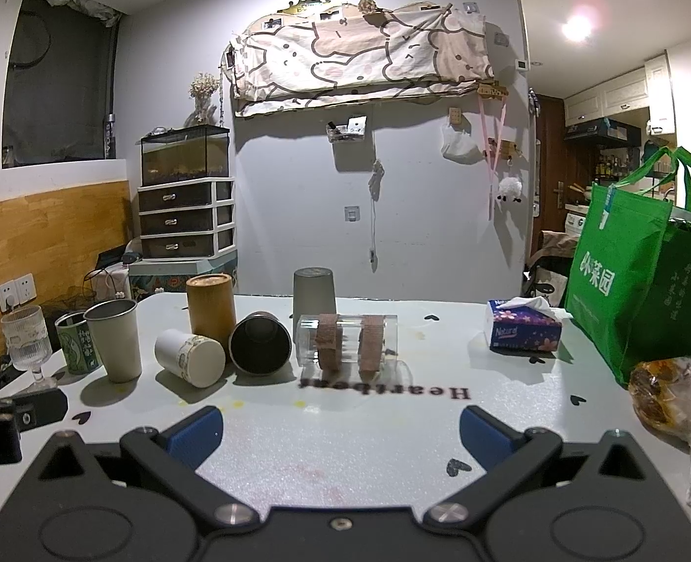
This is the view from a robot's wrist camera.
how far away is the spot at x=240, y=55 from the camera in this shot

~119.7 centimeters

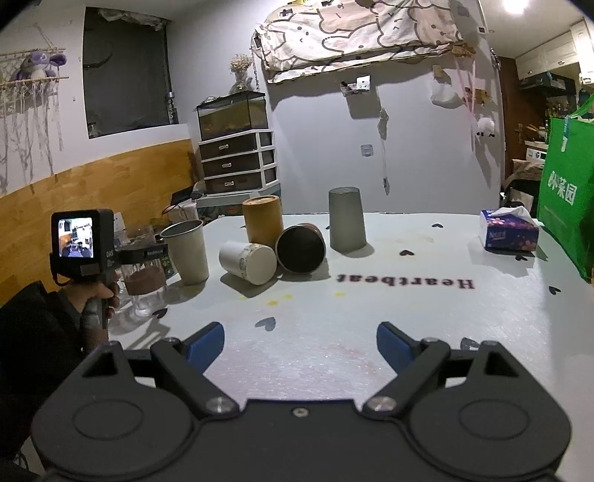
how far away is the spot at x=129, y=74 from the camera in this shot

~103.0 centimeters

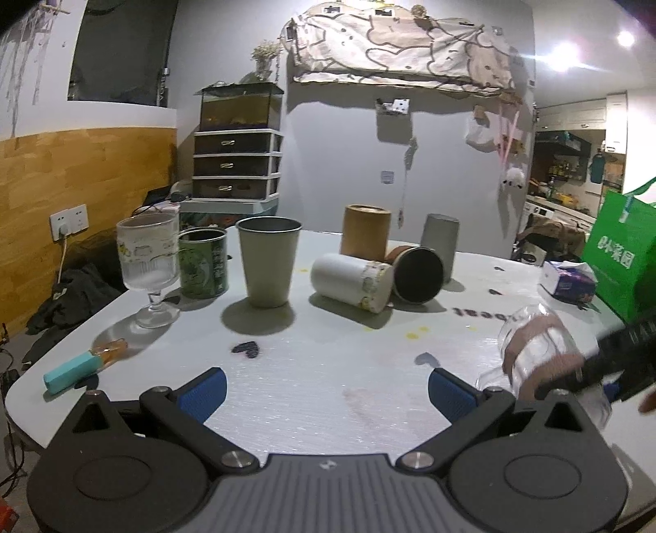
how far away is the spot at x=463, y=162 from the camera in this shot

~114.1 centimeters

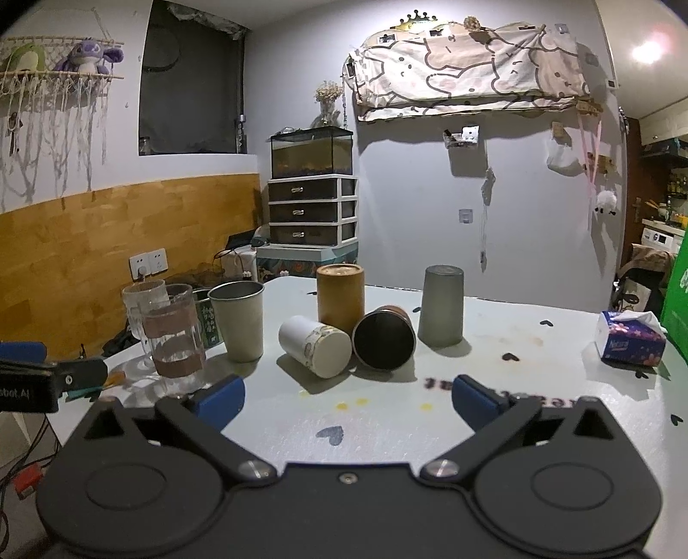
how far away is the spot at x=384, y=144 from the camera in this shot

~122.6 centimeters

